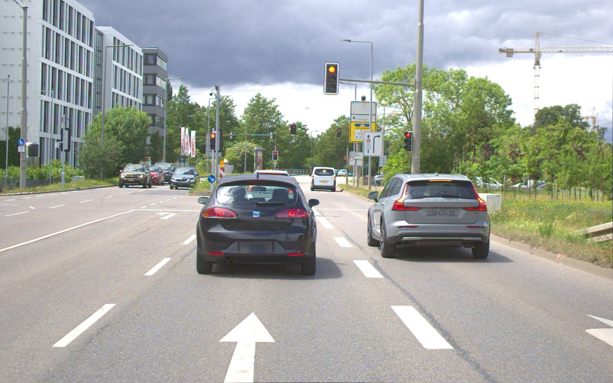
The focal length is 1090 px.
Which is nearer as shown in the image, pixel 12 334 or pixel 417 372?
pixel 417 372

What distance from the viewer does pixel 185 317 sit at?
11.4m

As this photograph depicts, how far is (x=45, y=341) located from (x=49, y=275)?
19.3ft

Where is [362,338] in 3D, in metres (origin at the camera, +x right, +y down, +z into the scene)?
(0.54, 1.38, 10.03)

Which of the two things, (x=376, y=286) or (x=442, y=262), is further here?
(x=442, y=262)

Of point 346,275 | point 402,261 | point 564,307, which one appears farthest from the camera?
point 402,261

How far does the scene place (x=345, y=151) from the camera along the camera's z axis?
71998 mm

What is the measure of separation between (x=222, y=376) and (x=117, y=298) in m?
5.03

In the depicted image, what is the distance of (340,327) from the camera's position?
35.1ft

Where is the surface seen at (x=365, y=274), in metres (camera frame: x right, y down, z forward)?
(0.90, 1.28, 16.20)

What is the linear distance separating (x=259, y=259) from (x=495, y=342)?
5441 millimetres

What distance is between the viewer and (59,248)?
20.0 m

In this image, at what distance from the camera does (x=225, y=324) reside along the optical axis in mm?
10774

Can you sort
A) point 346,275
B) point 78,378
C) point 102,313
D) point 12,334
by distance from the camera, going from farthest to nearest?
point 346,275 > point 102,313 > point 12,334 > point 78,378

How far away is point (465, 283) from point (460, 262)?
335cm

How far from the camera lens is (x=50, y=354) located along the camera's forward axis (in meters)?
8.93

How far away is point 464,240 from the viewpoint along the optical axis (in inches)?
707

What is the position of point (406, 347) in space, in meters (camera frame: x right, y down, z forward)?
(0.88, 1.38, 9.47)

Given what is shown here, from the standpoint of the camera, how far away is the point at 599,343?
9848mm

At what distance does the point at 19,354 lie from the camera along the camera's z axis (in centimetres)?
899

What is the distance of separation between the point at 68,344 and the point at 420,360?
10.00 feet

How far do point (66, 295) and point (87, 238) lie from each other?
32.6ft

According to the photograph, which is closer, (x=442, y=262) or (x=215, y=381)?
(x=215, y=381)
